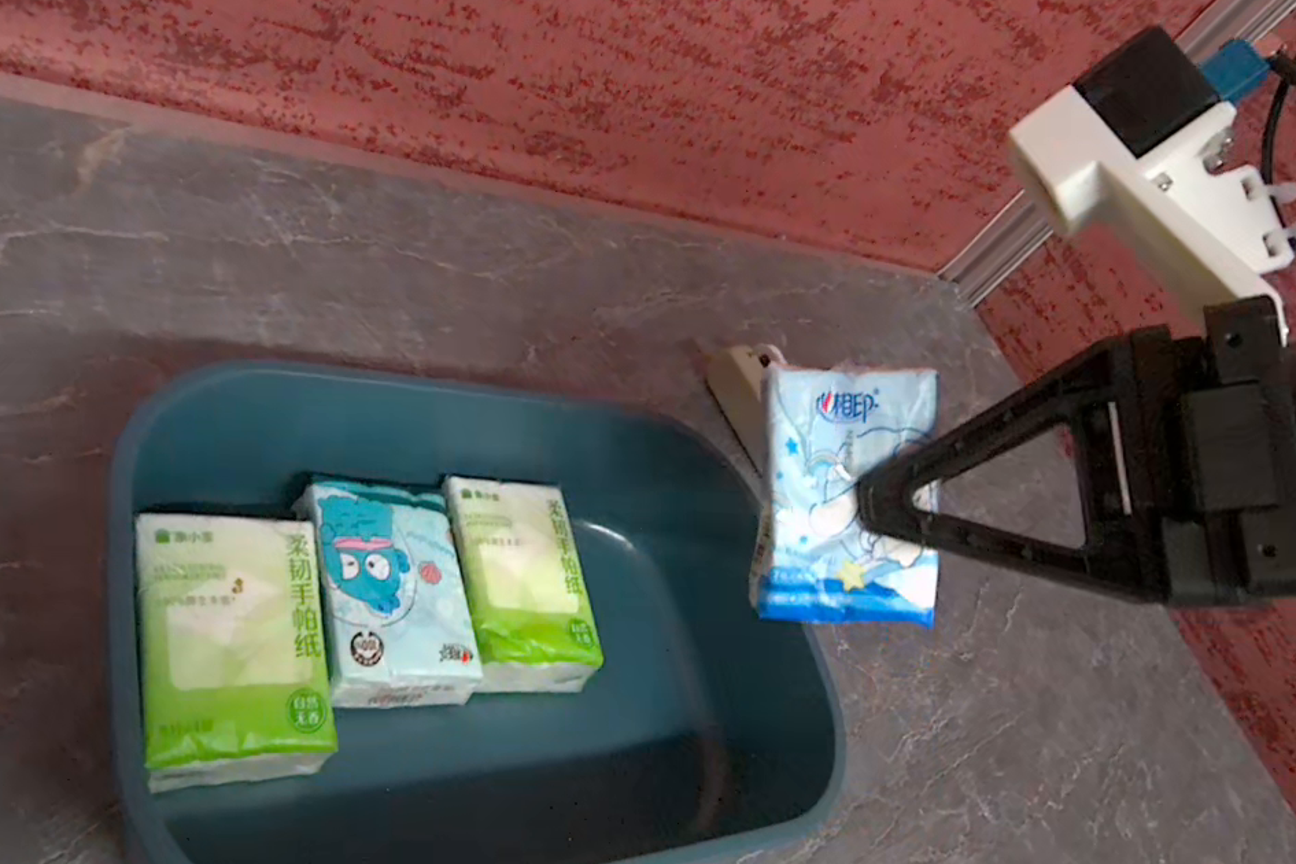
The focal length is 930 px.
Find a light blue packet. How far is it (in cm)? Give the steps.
Pixel: (824, 434)
Endpoints: (844, 621), (849, 368)
Size in pixels = sqrt((849 - 844)^2 + (621 - 368)^2) = 253 px
Physical size: about 7.2 cm
Depth = focal length * physical size / size in pixels = 930 * 7.2 / 253 = 26.5 cm
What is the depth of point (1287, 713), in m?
0.685
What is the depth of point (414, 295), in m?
0.443
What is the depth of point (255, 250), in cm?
40.5
